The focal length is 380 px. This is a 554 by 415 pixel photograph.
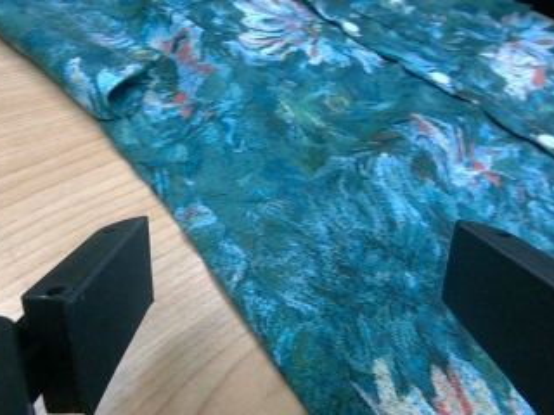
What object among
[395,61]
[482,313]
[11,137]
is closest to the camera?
[482,313]

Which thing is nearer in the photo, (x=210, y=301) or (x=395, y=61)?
(x=210, y=301)

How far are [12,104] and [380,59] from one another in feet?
0.72

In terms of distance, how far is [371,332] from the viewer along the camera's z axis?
126 mm

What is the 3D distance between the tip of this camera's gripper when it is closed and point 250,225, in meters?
0.03

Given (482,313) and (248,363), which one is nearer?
(482,313)

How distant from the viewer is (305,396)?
109 millimetres

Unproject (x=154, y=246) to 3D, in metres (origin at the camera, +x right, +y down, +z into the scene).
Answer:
(-0.044, 0.014, 0.133)

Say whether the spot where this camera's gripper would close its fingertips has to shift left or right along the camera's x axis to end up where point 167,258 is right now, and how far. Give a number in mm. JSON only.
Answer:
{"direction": "left", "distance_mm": 43}

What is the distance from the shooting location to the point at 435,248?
0.510 ft

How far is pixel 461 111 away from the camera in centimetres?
23.0

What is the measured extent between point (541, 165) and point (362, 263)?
0.457ft

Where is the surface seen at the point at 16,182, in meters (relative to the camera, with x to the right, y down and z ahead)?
(-0.100, -0.010, 0.138)

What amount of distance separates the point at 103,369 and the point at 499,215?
17.7cm

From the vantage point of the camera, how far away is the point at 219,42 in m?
0.20

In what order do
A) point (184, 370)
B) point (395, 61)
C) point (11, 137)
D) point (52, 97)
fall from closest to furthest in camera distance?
point (184, 370) < point (11, 137) < point (52, 97) < point (395, 61)

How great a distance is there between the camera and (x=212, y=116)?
0.584ft

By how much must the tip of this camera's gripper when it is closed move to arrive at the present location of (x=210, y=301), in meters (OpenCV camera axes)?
(-0.026, 0.023, 0.009)

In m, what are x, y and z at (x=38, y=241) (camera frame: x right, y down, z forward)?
(-0.082, 0.012, 0.125)

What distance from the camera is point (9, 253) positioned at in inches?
4.71

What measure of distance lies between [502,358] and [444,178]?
120 millimetres

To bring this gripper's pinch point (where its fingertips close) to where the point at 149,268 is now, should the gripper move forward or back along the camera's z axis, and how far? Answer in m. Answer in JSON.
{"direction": "back", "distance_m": 0.019}

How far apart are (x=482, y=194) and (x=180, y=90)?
0.16 metres

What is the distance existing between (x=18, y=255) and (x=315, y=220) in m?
0.11

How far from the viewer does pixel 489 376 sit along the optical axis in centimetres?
12.5

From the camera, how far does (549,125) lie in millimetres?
244

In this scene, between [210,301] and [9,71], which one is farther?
[9,71]
